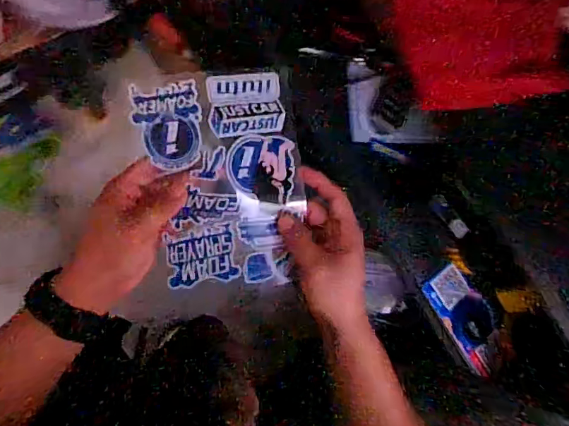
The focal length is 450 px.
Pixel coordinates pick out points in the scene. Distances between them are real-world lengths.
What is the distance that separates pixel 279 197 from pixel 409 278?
49.0cm

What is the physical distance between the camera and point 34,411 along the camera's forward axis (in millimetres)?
363

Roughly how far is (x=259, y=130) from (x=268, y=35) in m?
0.425

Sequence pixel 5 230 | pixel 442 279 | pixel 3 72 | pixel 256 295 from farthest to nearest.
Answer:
pixel 442 279 > pixel 5 230 > pixel 3 72 > pixel 256 295

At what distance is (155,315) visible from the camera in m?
0.424

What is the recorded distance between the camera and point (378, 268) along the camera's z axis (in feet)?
2.834

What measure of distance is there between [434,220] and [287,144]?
1.506ft

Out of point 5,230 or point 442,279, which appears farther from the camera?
point 442,279

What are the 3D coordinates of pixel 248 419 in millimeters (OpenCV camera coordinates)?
(-34, 196, 425)

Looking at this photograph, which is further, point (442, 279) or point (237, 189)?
point (442, 279)

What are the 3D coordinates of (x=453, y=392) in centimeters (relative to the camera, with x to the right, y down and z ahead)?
(30.5, 32.4, 80.9)

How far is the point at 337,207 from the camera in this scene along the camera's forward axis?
0.431m

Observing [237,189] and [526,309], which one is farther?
[526,309]

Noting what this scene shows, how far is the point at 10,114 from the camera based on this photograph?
67.7 centimetres

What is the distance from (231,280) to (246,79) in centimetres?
18.9

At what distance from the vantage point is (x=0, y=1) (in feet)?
1.989

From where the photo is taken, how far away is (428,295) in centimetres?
80.6

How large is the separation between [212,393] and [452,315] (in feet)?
1.668

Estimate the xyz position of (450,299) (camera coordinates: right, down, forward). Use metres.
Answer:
(0.289, 0.150, 0.780)

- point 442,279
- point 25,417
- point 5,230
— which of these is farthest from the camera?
point 442,279

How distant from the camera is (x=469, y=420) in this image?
785mm

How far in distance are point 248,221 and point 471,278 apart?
513 mm

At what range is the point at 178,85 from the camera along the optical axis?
37.5cm
